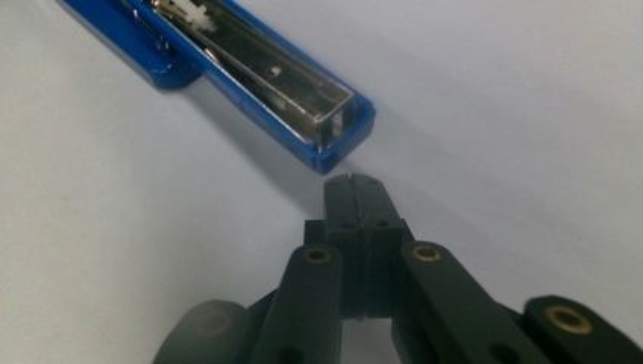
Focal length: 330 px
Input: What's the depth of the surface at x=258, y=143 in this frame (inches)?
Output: ~5.1 in
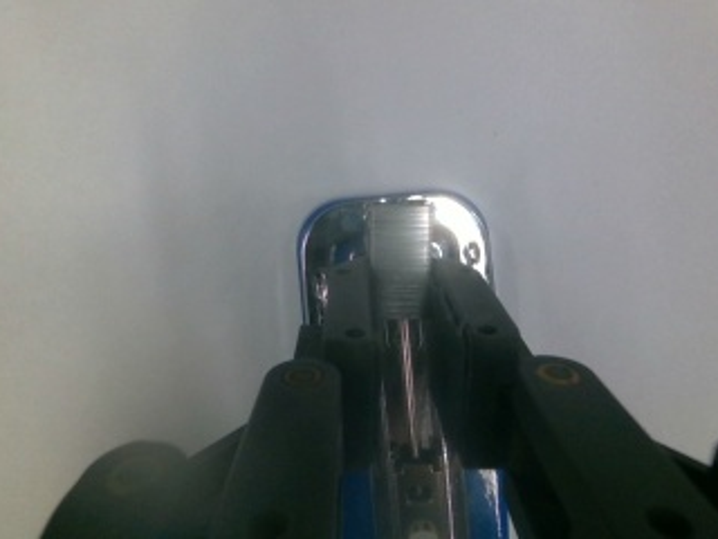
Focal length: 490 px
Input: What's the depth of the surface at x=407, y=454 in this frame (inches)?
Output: ~3.9 in
